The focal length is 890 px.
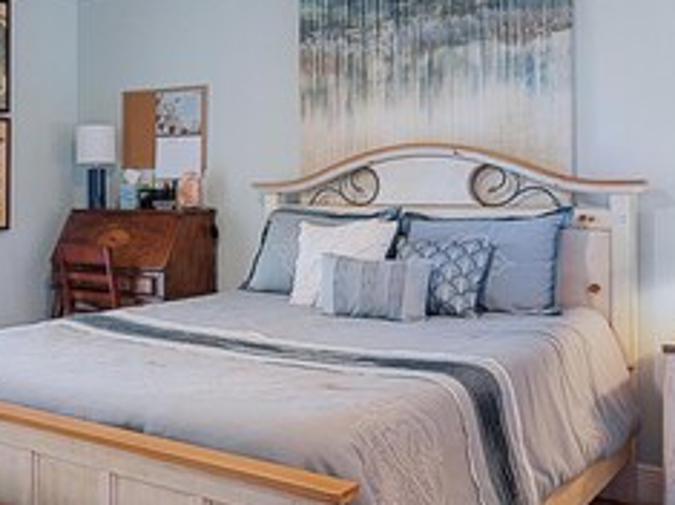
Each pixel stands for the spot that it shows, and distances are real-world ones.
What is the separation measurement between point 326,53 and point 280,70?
29cm

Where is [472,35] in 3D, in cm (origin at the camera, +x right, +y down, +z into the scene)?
(55, -94, 400)

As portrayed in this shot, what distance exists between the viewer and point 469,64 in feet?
13.2

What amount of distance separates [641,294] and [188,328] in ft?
6.07

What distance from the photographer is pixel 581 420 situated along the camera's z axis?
9.96ft

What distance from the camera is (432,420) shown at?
7.03 ft

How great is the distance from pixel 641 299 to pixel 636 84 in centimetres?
84

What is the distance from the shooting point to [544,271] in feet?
11.5

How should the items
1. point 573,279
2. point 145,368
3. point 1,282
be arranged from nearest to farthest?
point 145,368, point 573,279, point 1,282

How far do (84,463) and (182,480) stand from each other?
0.29 metres

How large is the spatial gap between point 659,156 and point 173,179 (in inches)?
92.7

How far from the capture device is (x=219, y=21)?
463 cm

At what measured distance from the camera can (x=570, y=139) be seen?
3860 mm

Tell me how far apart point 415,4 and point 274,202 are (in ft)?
3.77

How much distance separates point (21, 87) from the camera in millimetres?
4722

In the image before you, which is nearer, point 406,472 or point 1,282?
point 406,472

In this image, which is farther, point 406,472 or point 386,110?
point 386,110

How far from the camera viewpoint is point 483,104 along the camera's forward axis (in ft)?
13.1

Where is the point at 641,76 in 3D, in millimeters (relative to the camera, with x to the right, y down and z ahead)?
(1149, -699, 3746)

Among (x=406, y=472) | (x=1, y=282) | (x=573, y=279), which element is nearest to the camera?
(x=406, y=472)

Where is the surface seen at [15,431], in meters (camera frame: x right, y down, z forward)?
(-0.78, 0.44, 2.08)

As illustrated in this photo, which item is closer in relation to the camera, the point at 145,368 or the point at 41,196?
the point at 145,368

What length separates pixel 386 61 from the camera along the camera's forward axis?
418 cm
